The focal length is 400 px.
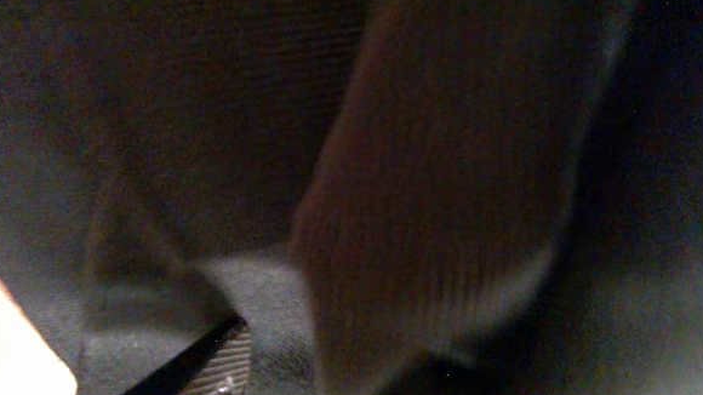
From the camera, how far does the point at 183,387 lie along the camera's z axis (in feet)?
0.210

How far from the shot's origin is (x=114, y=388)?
0.112 m

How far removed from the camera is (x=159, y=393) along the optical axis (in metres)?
0.060

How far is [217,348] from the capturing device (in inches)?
3.05

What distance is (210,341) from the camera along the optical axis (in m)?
0.079
